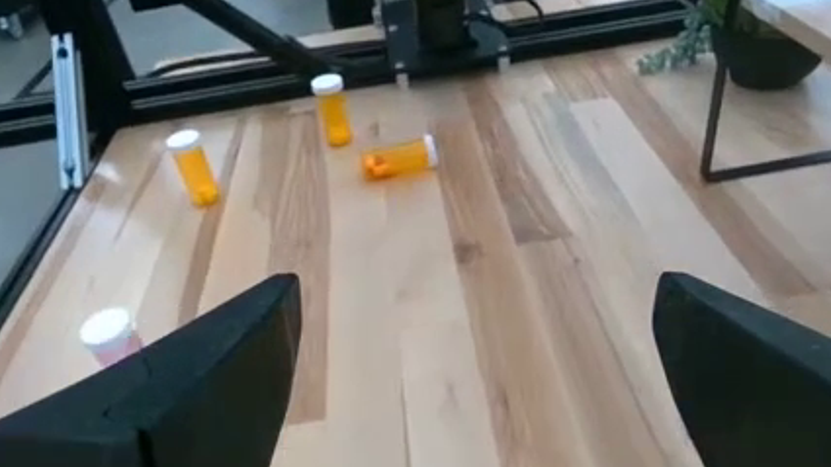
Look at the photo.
For a viewer looking at a mirror reflection of this photo, which item sits on the left-hand side, the small orange medicine bottle near 401,159 or the white-capped orange bottle near 184,143?

The small orange medicine bottle.

To make more packing room between the gripper and the white-capped orange bottle near 184,143, which direction should the white-capped orange bottle near 184,143 be pushed, as seen from the camera, right or left?

Left.

